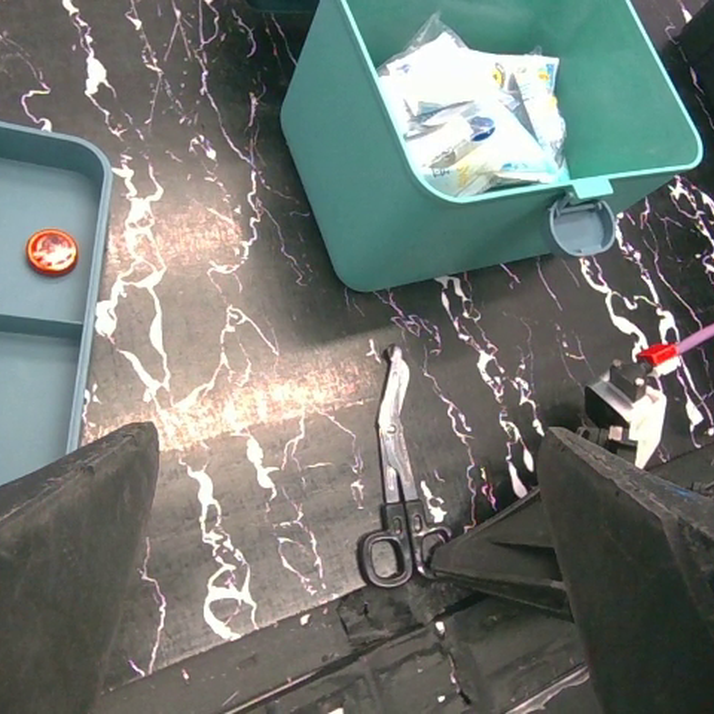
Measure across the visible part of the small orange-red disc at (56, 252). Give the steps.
Physical size ≈ 2.5 cm
Edges: (27, 252), (76, 252)
Apparent size = 76 - 27 = 49 px
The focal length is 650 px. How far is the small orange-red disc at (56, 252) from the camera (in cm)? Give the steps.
Depth = focal length * physical size / apparent size = 650 * 2.5 / 49 = 33.2 cm
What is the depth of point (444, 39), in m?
0.393
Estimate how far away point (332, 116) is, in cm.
35.9
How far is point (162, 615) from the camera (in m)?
0.321
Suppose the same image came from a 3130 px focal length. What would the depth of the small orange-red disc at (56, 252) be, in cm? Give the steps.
Depth = focal length * physical size / apparent size = 3130 * 2.5 / 49 = 159.7 cm
